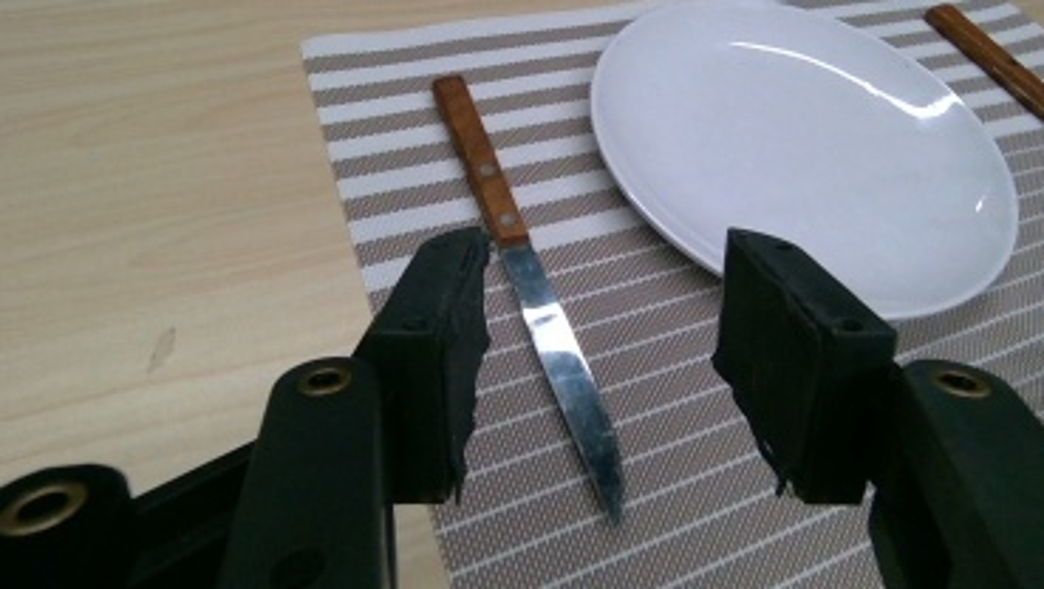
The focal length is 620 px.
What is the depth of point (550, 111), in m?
0.294
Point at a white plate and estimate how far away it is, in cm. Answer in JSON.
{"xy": [782, 131], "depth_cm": 30.1}
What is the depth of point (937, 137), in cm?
30.6
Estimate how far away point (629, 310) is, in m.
0.237
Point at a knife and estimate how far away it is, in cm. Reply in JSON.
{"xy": [570, 375], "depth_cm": 21.4}
